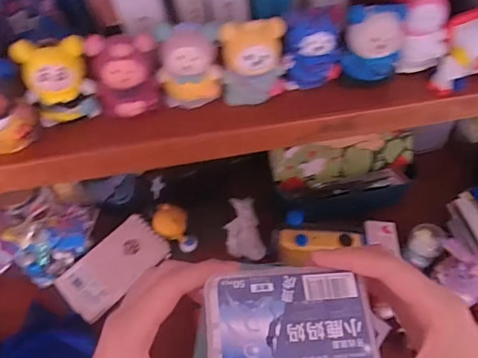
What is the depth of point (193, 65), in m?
0.266
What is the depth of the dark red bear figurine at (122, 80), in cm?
26.7
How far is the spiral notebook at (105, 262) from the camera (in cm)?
57.7
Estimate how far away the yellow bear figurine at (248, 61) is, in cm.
28.0
